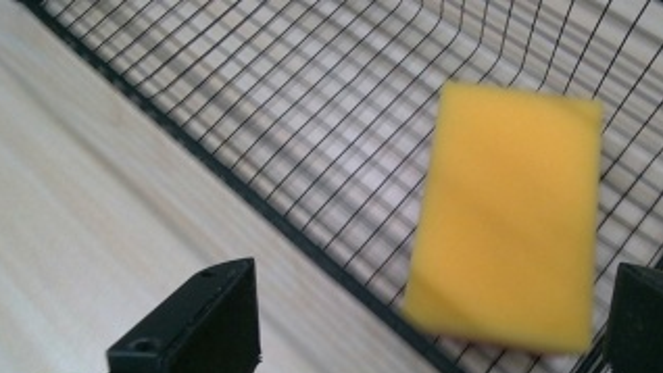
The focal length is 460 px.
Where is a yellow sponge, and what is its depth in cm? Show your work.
Pixel: (499, 286)
Endpoints: (423, 206), (594, 230)
Apparent size = sqrt((594 - 423)^2 + (230 - 206)^2) = 173 px
Actual size ≈ 6.7 cm
Depth = focal length * actual size / apparent size = 460 * 6.7 / 173 = 17.8 cm
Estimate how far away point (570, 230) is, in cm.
17.4
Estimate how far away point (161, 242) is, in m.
0.219
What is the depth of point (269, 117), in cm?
23.6
